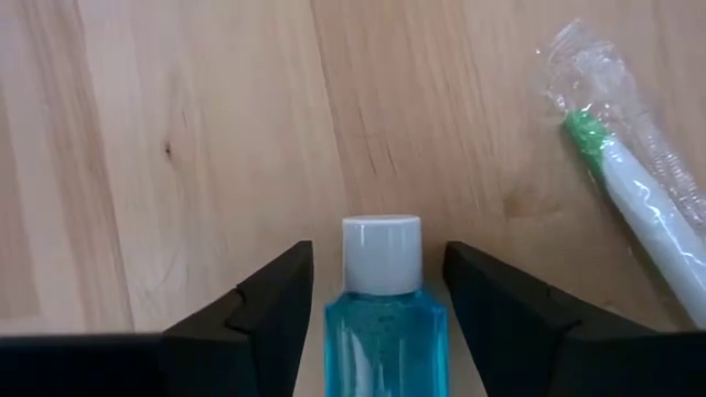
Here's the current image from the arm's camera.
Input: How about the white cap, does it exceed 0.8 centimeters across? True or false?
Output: true
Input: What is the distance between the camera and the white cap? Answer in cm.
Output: 9.1 centimeters
